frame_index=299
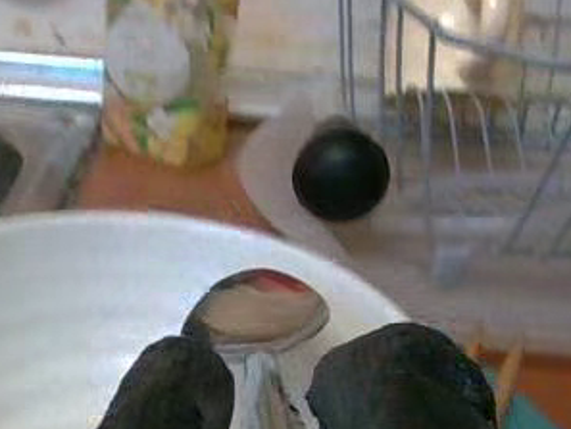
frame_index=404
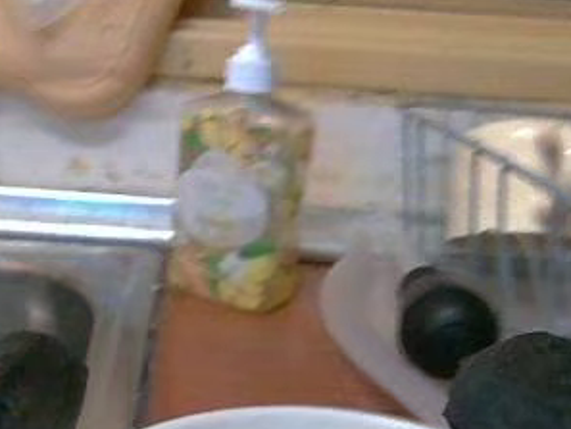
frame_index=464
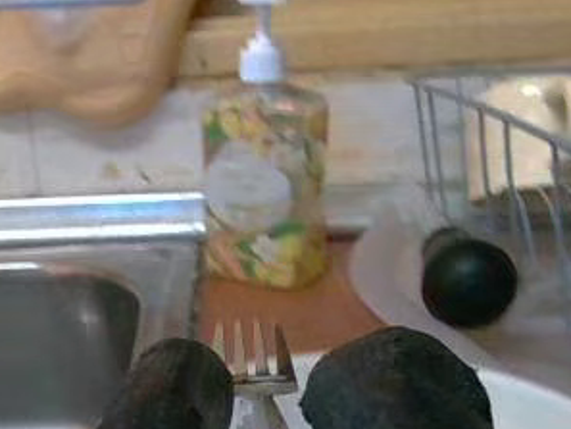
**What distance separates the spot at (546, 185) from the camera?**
0.491 m.

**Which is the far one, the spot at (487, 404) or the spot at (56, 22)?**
The spot at (56, 22).

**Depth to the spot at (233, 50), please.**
0.606 m.

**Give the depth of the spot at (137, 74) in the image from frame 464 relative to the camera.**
0.584 m.

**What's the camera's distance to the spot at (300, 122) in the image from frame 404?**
0.464 m.

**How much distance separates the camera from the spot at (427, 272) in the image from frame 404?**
0.408 m.

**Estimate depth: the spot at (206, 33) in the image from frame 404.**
0.573 m.

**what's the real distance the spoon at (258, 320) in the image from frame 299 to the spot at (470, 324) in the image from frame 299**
0.171 m.

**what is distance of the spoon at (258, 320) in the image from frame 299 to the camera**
0.183 m.

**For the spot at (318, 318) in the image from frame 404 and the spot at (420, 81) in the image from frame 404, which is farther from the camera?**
The spot at (420, 81) in the image from frame 404.

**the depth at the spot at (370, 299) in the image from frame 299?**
0.215 m.

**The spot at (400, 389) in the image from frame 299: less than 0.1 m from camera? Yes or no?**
Yes.

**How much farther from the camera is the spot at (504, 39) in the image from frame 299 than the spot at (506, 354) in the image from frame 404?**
0.361 m.

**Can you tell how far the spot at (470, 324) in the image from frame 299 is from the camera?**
0.331 m.

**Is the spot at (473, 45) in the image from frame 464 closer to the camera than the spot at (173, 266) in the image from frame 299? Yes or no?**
No.

